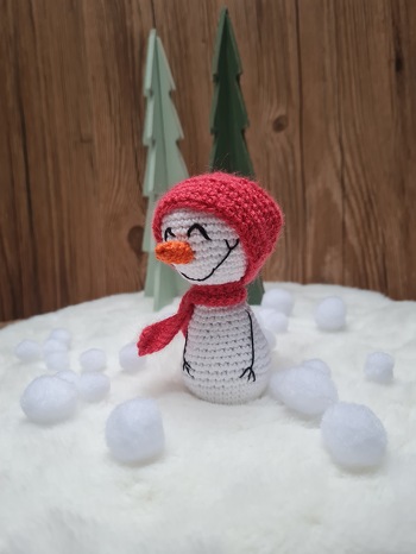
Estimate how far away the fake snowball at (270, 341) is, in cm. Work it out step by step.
Edges: (263, 328), (273, 350)
Physical span ≈ 2.1 cm
Apparent span = √((273 - 263)² + (350 - 328)²) = 24 px
Focal length ≈ 420 px
Depth = focal length · physical span / apparent span = 420 · 2.1 / 24 = 36.8 cm
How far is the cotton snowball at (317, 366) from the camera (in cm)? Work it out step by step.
Edges: (302, 362), (330, 374)
Physical span ≈ 2.1 cm
Apparent span = √((330 - 302)² + (374 - 362)²) = 30 px
Depth = focal length · physical span / apparent span = 420 · 2.1 / 30 = 29.4 cm
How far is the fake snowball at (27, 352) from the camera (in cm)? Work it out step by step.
Edges: (14, 351), (40, 351)
Physical span ≈ 2.3 cm
Apparent span = 40 - 14 = 26 px
Depth = focal length · physical span / apparent span = 420 · 2.3 / 26 = 37.2 cm
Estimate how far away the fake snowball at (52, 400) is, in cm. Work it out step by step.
Edges: (20, 401), (77, 401)
Physical span ≈ 3.1 cm
Apparent span = 77 - 20 = 57 px
Depth = focal length · physical span / apparent span = 420 · 3.1 / 57 = 22.8 cm
